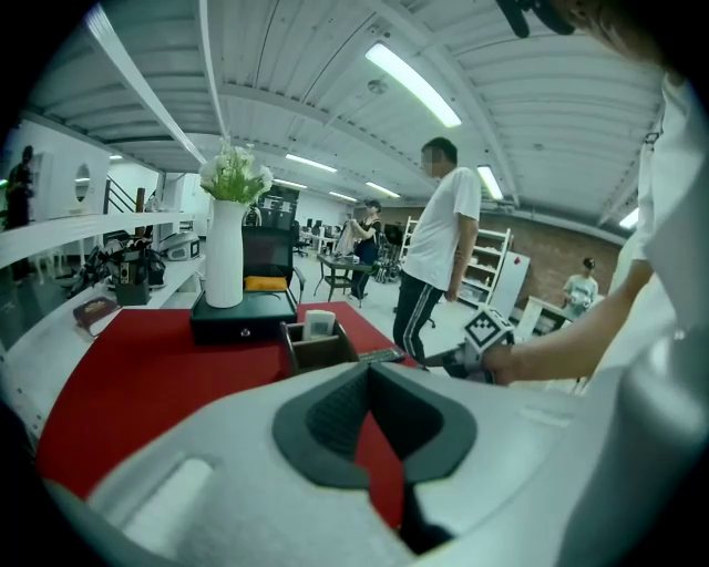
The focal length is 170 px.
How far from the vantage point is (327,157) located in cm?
365.5

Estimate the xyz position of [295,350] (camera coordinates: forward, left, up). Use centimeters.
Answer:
(23.2, 10.3, -10.7)

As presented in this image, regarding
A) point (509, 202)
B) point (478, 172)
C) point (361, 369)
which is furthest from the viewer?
point (509, 202)

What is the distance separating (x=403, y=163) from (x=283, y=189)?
409.7cm

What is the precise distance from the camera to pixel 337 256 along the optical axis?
2.279 meters

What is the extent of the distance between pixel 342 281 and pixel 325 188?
410.8 centimetres

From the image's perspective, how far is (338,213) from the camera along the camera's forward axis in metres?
5.267

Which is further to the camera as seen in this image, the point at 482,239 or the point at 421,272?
the point at 482,239

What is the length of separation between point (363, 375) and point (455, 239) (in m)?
0.872

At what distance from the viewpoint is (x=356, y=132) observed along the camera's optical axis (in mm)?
2299

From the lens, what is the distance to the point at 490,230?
142.60 inches

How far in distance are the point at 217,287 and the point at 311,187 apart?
5697 millimetres

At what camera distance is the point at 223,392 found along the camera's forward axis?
0.670ft

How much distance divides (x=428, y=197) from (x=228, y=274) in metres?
5.720

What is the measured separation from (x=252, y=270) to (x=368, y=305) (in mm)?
1782

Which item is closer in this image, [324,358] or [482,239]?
[324,358]

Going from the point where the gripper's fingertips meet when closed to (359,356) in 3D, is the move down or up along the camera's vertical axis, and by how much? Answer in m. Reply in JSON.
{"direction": "down", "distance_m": 0.121}

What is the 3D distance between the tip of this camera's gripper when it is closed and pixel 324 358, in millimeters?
192

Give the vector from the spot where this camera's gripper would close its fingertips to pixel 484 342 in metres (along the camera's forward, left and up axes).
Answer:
(0.141, -0.210, -0.059)

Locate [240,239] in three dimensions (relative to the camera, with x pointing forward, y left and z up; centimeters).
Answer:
(33.4, 28.5, 9.4)

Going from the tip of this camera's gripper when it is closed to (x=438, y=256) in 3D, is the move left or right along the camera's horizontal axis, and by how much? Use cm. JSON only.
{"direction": "right", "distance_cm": 37.1}

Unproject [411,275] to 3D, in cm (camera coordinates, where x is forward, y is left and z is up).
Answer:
(88.3, -26.2, 2.6)

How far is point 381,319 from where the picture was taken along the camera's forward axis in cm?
226.2

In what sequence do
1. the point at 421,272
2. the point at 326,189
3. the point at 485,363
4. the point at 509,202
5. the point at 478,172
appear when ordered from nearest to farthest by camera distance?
the point at 485,363 < the point at 421,272 < the point at 478,172 < the point at 509,202 < the point at 326,189

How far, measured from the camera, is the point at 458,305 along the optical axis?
3542 millimetres

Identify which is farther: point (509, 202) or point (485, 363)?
point (509, 202)

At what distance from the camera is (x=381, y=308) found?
2614mm
